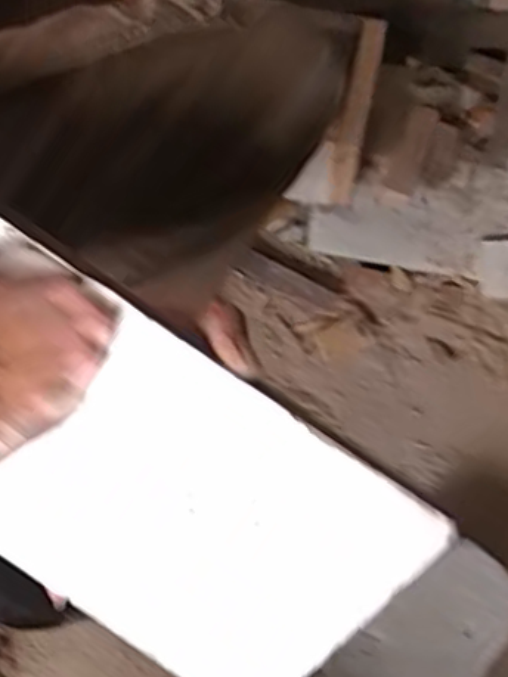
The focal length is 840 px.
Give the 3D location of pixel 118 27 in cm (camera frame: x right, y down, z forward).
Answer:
(-8.2, -18.1, 51.4)

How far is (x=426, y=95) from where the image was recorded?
0.88 metres

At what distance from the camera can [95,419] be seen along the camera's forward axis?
14.49 inches

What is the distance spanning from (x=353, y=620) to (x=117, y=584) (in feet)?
0.37

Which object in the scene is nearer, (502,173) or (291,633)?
(291,633)

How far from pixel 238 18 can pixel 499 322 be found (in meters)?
0.43

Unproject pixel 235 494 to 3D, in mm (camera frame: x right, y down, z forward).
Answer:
(-9, 71, 372)

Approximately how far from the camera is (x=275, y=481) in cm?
36.6

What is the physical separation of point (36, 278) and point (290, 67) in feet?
0.85

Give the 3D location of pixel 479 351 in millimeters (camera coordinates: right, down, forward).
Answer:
(208, 17, 832)

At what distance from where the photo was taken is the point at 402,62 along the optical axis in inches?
35.50

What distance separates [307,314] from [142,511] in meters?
0.45

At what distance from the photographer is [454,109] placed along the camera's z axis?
893mm

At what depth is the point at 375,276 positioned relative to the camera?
32.76 inches

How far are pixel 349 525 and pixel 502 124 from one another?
641 millimetres

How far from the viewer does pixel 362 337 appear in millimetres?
814

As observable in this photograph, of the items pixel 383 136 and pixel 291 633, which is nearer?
pixel 291 633

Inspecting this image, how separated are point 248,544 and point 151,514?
0.155ft

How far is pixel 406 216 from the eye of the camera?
2.812ft

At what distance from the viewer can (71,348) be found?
1.147 ft
